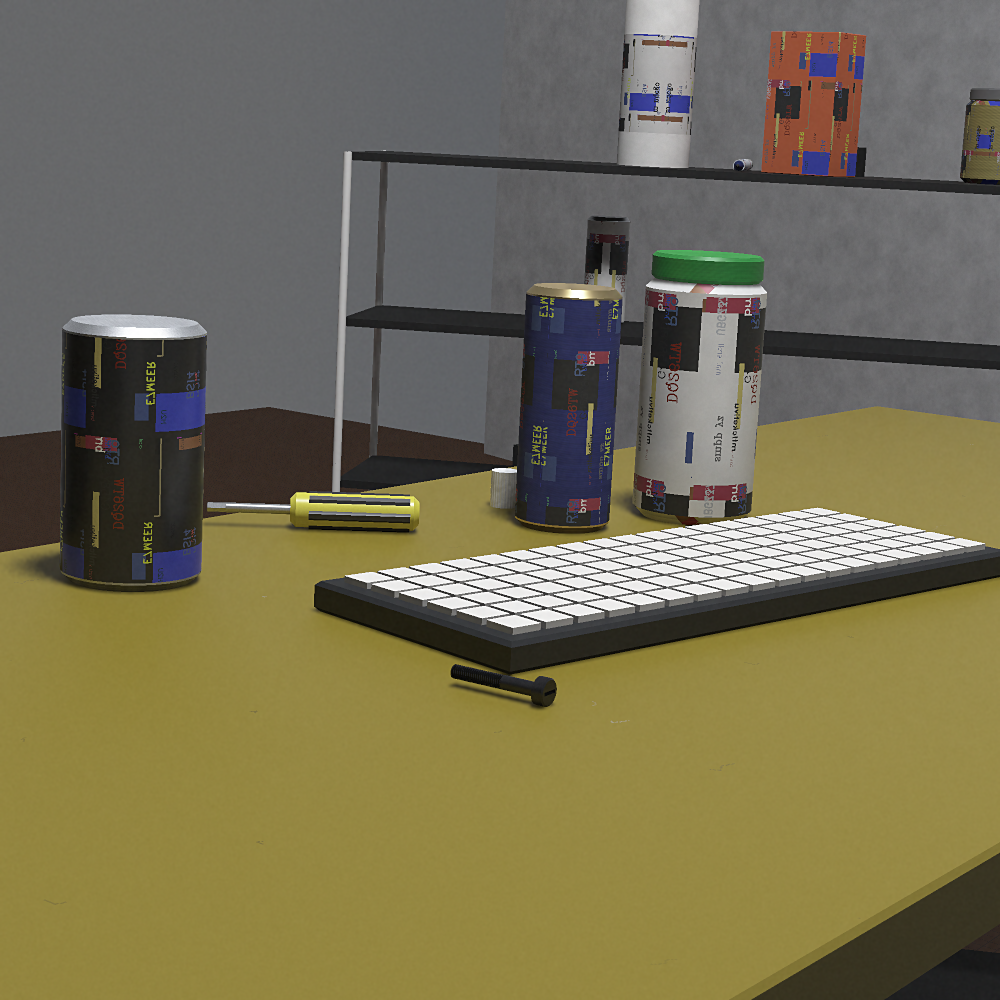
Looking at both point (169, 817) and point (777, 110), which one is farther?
point (777, 110)

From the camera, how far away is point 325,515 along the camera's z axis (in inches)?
43.11

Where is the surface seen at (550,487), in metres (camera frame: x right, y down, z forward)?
(0.028, -0.007, 1.119)

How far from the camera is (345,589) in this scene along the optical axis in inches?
35.76

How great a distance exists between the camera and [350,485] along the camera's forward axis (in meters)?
2.521

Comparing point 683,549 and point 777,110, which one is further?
point 777,110

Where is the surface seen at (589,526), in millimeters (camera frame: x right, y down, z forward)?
(49, 15, 1126)

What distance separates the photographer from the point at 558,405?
111.0 cm

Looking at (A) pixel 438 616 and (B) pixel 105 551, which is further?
(B) pixel 105 551

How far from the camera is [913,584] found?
1015 millimetres

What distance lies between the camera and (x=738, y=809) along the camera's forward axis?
682 millimetres

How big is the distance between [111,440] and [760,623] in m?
0.307

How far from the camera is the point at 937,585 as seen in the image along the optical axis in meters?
1.029

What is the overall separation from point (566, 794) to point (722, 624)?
247 mm

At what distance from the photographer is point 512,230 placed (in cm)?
637.7

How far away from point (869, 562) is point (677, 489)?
0.178 m

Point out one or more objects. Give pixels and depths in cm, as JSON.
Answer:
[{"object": "cap", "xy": [503, 488], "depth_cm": 118.9}, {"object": "can", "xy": [568, 407], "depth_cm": 111.0}]

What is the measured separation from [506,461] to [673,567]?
547.5cm
